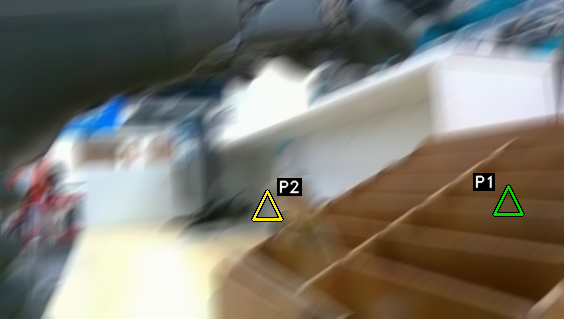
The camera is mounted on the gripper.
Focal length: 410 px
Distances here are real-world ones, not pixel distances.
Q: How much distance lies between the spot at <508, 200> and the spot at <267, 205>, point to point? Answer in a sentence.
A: A straight line from the spot at <508, 200> to the spot at <267, 205> would be 1.301 metres long.
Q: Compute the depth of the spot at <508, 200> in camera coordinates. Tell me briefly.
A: The spot at <508, 200> is at a depth of 0.180 metres.
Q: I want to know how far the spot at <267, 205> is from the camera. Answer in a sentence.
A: In camera coordinates, the spot at <267, 205> has a depth of 1.465 metres.
